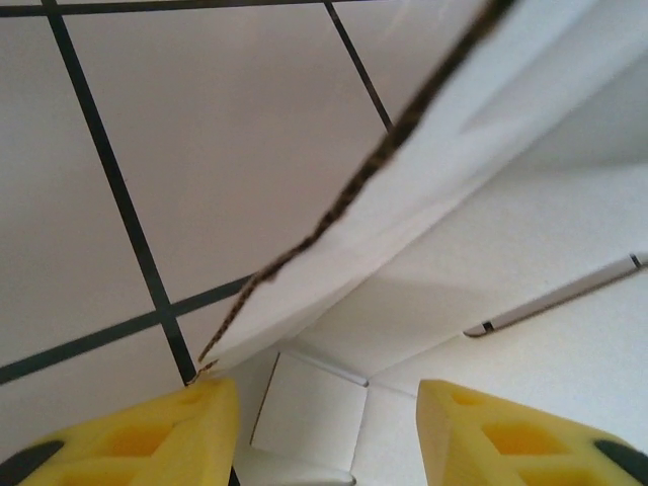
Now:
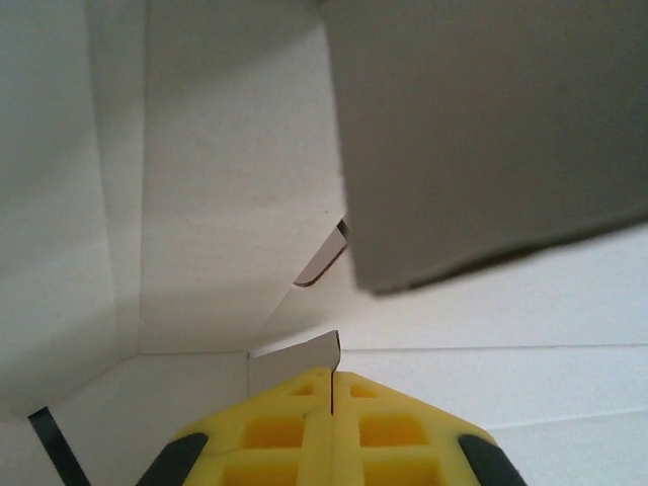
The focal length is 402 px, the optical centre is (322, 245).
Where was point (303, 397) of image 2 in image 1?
on the gripper
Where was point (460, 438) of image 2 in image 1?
on the gripper
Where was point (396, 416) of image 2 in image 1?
moved
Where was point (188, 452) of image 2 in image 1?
on the gripper
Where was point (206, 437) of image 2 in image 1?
on the gripper
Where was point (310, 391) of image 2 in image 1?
on the gripper
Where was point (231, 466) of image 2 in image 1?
on the gripper
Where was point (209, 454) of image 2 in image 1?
on the gripper
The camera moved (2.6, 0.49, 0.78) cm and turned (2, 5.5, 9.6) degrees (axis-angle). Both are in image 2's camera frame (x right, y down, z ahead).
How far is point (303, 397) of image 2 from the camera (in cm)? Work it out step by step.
Same point in image 1: it moves with the camera, so can't triangulate
Depth ≈ 7.7 cm
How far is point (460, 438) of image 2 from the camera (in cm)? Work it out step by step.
Same point in image 1: it moves with the camera, so can't triangulate
Depth ≈ 6.2 cm
